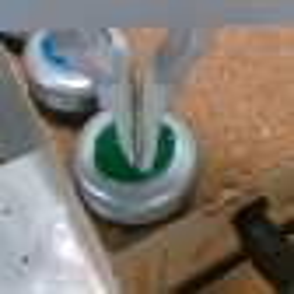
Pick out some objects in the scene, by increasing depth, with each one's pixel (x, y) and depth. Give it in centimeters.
silver green round tin: [120, 201]; 18.3 cm
silver green round tin: [54, 85]; 21.6 cm
black handle: [264, 243]; 26.4 cm
wooden box: [183, 250]; 28.1 cm

